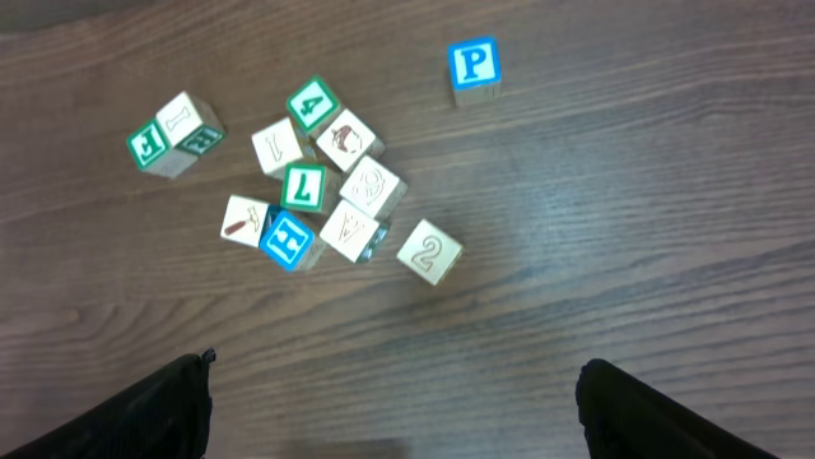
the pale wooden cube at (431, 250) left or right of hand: right
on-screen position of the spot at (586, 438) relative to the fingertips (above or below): below
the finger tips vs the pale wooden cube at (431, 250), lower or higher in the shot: lower
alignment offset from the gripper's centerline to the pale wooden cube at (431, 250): 0.02 meters right / 0.05 meters down
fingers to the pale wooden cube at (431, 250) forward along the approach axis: 0.15 meters
